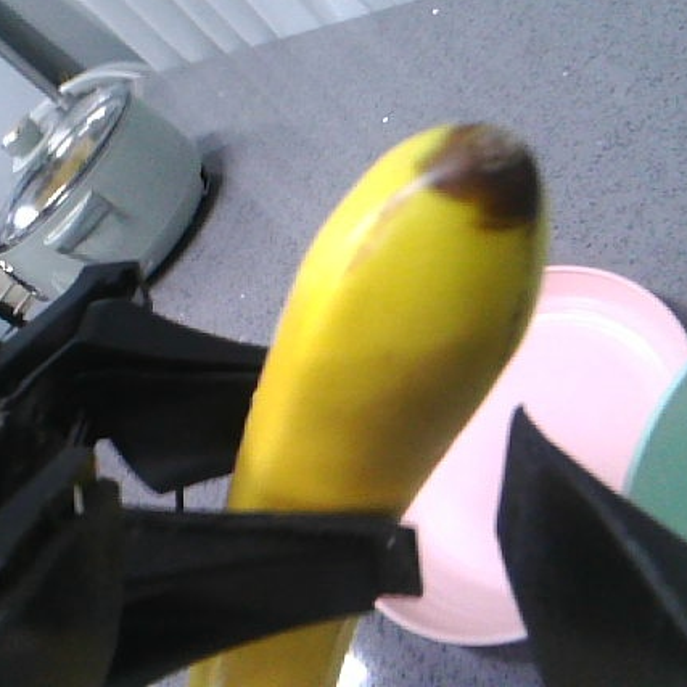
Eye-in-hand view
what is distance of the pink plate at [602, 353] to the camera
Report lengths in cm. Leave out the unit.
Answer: 40
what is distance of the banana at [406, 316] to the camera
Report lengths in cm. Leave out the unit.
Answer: 11
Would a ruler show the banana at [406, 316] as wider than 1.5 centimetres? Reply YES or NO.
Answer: YES.
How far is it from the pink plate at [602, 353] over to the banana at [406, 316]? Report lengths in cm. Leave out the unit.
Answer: 32
